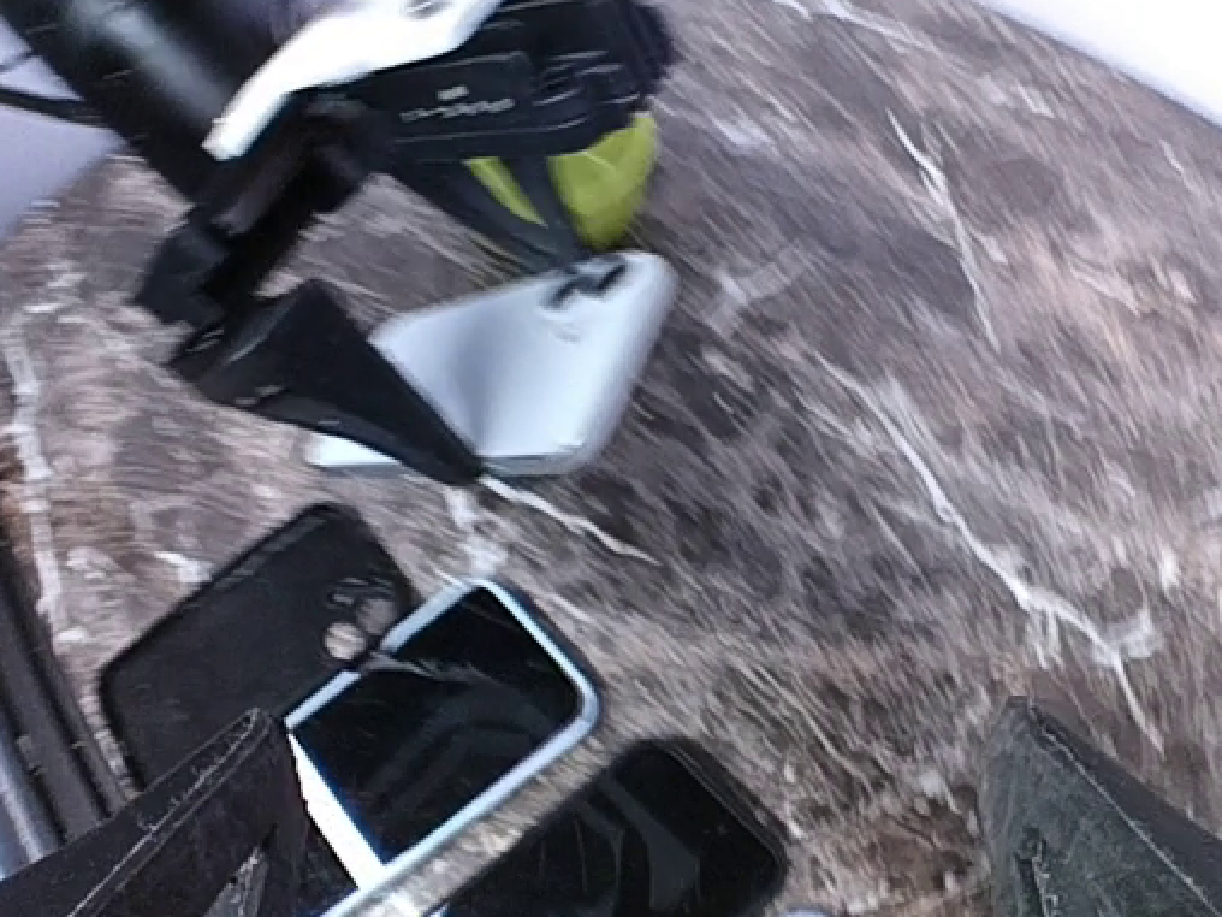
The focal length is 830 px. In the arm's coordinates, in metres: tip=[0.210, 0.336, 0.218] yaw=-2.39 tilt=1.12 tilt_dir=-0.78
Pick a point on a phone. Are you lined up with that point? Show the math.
Phone: at (467, 699)
Going straight down, the gripper lands at: (688, 856)
Offset right in the picture ≈ -0.080 m
Offset up in the picture ≈ 0.057 m
Picture right, in the arm's axes = (cos(yaw), sin(yaw)) = (cos(-2.39), sin(-2.39)) = (-0.731, -0.683)
Picture up, in the arm's axes = (-sin(yaw), cos(yaw)) = (0.683, -0.731)
Move = offset right × picture right + offset up × picture up = -0.080 × (-0.731, -0.683) + 0.057 × (0.683, -0.731) = (0.097, 0.013) m
Target = tip + move = (0.210, 0.336) + (0.097, 0.013) = (0.307, 0.349) m
Length of the move = √(0.097² + 0.013²) = 0.098 m
Lined up (within 0.02 m)? 0.098 ≥ 0.02, so no
